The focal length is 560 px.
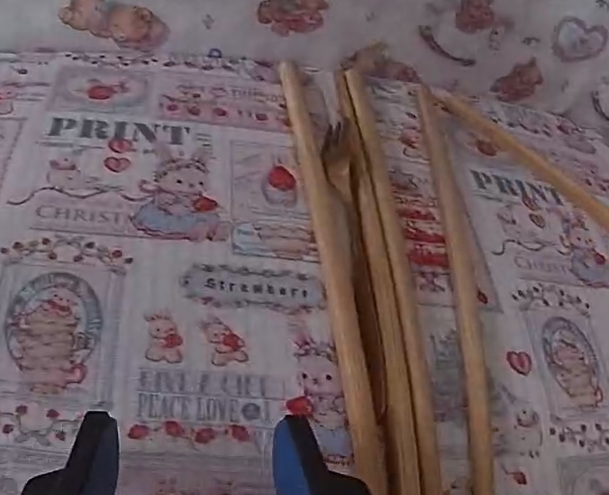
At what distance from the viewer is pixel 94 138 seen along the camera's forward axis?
191 mm

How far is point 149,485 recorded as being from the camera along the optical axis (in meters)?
0.121

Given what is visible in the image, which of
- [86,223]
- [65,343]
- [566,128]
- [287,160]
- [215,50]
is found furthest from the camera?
[566,128]

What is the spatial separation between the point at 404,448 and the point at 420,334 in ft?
0.131

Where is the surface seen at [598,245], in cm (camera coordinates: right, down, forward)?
(13.9, -0.3, 23.4)

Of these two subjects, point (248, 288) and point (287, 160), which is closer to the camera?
point (248, 288)

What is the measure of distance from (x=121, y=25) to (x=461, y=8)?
155 mm

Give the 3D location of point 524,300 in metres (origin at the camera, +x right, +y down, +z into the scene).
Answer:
(0.083, 0.018, 0.196)

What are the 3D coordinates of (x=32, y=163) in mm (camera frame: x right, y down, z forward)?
(-94, -31, 176)

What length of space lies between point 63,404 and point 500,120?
247mm

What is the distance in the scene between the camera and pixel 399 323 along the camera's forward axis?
0.556ft

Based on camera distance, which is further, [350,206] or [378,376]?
[350,206]

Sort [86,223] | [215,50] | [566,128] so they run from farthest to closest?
[566,128] → [215,50] → [86,223]

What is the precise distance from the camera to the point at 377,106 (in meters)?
0.250

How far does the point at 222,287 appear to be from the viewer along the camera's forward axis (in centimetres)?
16.4

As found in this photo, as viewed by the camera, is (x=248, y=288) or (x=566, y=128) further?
(x=566, y=128)

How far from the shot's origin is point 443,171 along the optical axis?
226 millimetres

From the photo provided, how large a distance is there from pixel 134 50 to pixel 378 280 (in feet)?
0.497

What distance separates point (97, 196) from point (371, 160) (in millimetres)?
104

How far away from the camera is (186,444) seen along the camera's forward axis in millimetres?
130

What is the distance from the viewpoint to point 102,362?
0.138 metres

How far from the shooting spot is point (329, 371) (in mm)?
155

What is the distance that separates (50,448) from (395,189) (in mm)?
154
